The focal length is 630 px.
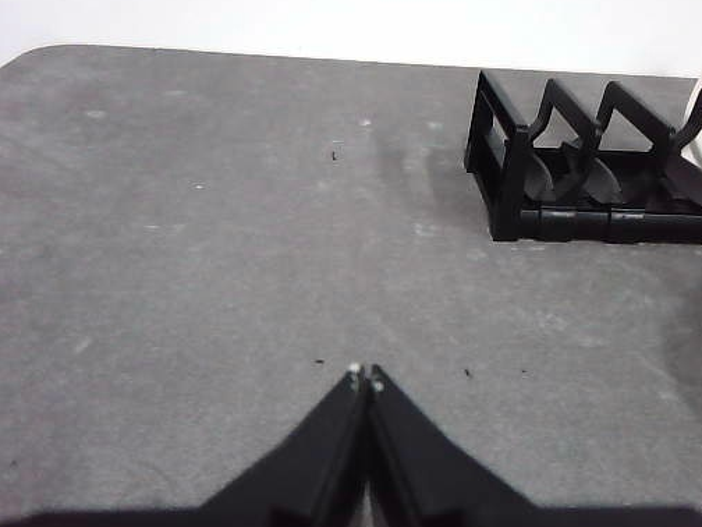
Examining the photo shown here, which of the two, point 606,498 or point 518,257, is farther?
point 518,257

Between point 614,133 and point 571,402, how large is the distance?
37.4cm

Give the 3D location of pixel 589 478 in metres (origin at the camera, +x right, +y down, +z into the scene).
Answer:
(0.098, 0.088, 0.259)

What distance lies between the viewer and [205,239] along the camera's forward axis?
394mm

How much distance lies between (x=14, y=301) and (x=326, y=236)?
0.583 ft

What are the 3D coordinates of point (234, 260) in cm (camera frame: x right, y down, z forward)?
(-6.9, -0.2, 37.6)

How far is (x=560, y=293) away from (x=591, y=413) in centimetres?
9.3

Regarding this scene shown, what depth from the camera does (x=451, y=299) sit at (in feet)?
1.169

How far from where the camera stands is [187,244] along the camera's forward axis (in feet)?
1.268

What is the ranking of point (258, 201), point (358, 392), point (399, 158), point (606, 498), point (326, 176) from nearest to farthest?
point (358, 392) → point (606, 498) → point (258, 201) → point (326, 176) → point (399, 158)

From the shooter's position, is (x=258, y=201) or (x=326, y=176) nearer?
(x=258, y=201)

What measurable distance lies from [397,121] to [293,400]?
0.357 meters

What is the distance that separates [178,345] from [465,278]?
168 mm

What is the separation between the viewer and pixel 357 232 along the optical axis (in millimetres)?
411

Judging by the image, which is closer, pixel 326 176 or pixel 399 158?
pixel 326 176

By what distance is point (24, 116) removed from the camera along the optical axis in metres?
0.536

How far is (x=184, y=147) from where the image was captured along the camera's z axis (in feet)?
1.651

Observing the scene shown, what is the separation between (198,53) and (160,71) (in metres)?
0.076

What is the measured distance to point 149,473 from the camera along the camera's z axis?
25.1 cm

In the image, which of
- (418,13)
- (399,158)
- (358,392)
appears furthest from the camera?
(418,13)

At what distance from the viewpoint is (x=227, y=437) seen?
0.876 ft

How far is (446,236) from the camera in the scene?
1.358 feet

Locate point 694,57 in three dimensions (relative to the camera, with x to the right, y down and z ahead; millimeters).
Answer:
(409, -245, 748)
